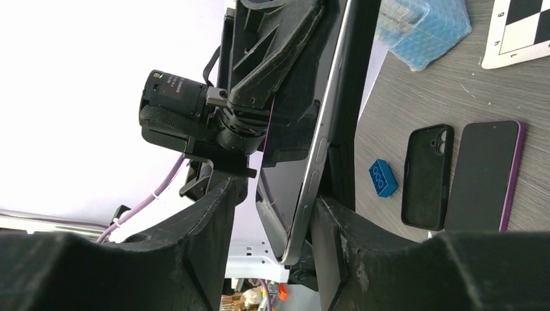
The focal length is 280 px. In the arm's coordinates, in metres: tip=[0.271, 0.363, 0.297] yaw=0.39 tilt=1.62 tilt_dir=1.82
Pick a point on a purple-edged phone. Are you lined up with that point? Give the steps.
Purple-edged phone: at (491, 142)
Spot straight below the gripper: (276, 189)
Offset right in the image ≈ 0.001 m
Offset up in the image ≈ 0.151 m
Image right, in the arm's axes = (cos(yaw), sin(yaw)) = (cos(0.39), sin(0.39)) = (0.925, 0.380)
Image up, in the arm's axes = (-sin(yaw), cos(yaw)) = (-0.380, 0.925)
Move = offset right × image right + offset up × image up = 0.001 × (0.925, 0.380) + 0.151 × (-0.380, 0.925) = (-0.056, 0.140) m
New position = tip + move = (0.271, 0.363) + (-0.056, 0.140) = (0.215, 0.503) m
Distance to move = √((-0.056)² + 0.140²) = 0.151 m
Lined up (within 0.02 m)? 0.151 ≥ 0.02, so no
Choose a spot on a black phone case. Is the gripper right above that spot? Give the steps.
Black phone case: at (427, 179)
Spot straight below the gripper: (276, 189)
Offset right in the image ≈ -0.099 m, after correcting for the viewing angle (in raw pixels, the point is right of the landing spot)
Offset up in the image ≈ 0.180 m
Image right, in the arm's axes = (cos(yaw), sin(yaw)) = (cos(0.39), sin(0.39)) = (0.925, 0.380)
Image up, in the arm's axes = (-sin(yaw), cos(yaw)) = (-0.380, 0.925)
Move = offset right × image right + offset up × image up = -0.099 × (0.925, 0.380) + 0.180 × (-0.380, 0.925) = (-0.160, 0.129) m
New position = tip + move = (0.271, 0.363) + (-0.160, 0.129) = (0.111, 0.492) m
Distance to move = √((-0.160)² + 0.129²) = 0.206 m
Lined up (within 0.02 m)? 0.206 ≥ 0.02, so no
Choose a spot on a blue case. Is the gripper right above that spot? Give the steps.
Blue case: at (382, 177)
Spot straight below the gripper: (276, 189)
Offset right in the image ≈ -0.165 m, after correcting for the viewing angle (in raw pixels, the point is right of the landing spot)
Offset up in the image ≈ 0.239 m
Image right, in the arm's axes = (cos(yaw), sin(yaw)) = (cos(0.39), sin(0.39)) = (0.925, 0.380)
Image up, in the arm's axes = (-sin(yaw), cos(yaw)) = (-0.380, 0.925)
Move = offset right × image right + offset up × image up = -0.165 × (0.925, 0.380) + 0.239 × (-0.380, 0.925) = (-0.243, 0.158) m
New position = tip + move = (0.271, 0.363) + (-0.243, 0.158) = (0.028, 0.521) m
Distance to move = √((-0.243)² + 0.158²) = 0.290 m
Lined up (within 0.02 m)? 0.290 ≥ 0.02, so no
